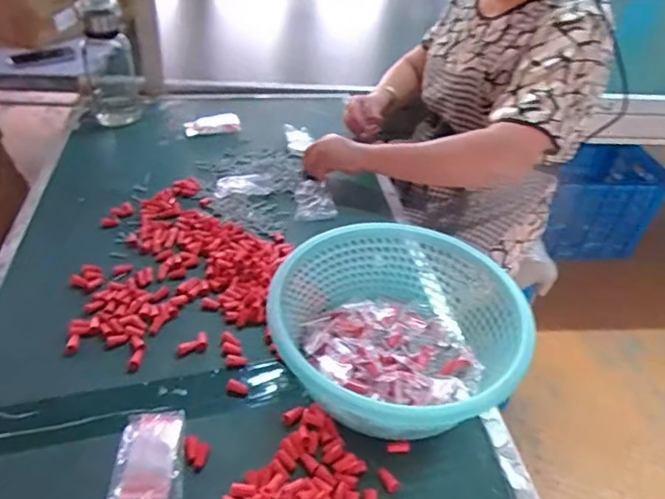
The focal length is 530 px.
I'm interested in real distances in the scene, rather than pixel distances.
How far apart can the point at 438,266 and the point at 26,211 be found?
65.4 centimetres

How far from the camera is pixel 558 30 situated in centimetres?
82.6

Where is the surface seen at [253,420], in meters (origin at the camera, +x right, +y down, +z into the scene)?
(-0.085, 0.183, 0.565)

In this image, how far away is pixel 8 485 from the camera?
1.591 ft

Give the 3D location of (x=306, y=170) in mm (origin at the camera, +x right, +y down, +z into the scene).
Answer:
(-45, -136, 921)

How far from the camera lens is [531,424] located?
4.978 feet

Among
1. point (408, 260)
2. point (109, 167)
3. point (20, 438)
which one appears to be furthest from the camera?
point (109, 167)

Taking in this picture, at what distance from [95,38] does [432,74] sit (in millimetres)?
649

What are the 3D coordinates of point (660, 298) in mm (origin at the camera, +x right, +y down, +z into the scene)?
(1234, 185, 2046)

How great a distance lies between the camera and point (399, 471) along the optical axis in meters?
0.538

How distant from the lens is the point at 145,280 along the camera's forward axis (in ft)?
2.308

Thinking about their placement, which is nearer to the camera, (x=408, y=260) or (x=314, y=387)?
(x=314, y=387)

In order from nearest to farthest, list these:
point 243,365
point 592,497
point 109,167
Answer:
point 243,365
point 109,167
point 592,497

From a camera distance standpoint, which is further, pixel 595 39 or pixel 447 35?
pixel 447 35

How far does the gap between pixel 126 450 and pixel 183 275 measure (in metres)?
0.272

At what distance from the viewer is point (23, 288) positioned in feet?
2.268

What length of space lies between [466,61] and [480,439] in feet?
2.221

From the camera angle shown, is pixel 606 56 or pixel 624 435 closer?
pixel 606 56

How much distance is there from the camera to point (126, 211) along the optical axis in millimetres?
815

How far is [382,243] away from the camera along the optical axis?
2.251ft

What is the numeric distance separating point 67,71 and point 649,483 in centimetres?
187.0

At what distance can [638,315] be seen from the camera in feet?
6.743

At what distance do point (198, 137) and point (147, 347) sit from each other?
21.11 inches
